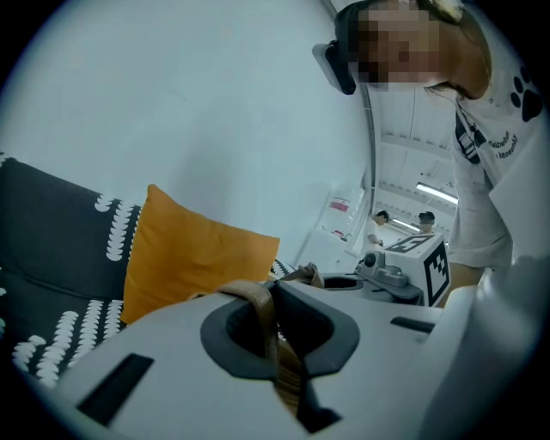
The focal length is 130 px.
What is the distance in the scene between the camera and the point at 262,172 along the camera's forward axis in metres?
0.63

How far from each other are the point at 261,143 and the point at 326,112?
0.72m

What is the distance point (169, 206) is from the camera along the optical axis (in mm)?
241

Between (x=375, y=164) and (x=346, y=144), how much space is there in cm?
197.2

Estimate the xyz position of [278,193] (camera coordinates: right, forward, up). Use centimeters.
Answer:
(1.5, 76.3, 15.5)

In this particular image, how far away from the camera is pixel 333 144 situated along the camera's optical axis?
1.04 meters

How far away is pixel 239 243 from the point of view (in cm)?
40.4

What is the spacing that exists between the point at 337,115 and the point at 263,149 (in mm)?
934

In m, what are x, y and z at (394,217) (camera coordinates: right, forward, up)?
(5.104, 4.477, 0.085)

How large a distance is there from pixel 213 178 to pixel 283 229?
1.904ft

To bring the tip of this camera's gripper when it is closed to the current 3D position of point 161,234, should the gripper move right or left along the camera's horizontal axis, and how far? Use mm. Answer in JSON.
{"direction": "left", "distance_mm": 244}

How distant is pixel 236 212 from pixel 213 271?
336mm

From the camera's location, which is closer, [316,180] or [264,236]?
[264,236]

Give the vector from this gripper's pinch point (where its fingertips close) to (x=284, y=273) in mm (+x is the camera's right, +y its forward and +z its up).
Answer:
(43, 567, -241)

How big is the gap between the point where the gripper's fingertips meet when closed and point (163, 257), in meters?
0.27

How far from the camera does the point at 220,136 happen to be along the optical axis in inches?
17.09

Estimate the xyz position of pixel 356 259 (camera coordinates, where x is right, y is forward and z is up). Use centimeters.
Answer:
(117.9, 168.5, -58.9)

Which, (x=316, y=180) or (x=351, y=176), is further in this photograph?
(x=351, y=176)

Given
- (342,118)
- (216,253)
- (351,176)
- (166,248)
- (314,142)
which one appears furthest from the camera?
(351,176)

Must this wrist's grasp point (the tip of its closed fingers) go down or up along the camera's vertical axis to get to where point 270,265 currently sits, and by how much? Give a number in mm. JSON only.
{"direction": "down", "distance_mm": 155}

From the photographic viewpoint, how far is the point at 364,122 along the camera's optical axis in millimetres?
1520

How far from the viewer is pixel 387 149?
208.2 cm

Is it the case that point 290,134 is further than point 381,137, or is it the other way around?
point 381,137

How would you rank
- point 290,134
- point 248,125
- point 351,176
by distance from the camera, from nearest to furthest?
point 248,125, point 290,134, point 351,176

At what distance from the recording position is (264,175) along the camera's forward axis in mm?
649

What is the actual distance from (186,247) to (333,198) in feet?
3.95

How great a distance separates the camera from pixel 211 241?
323mm
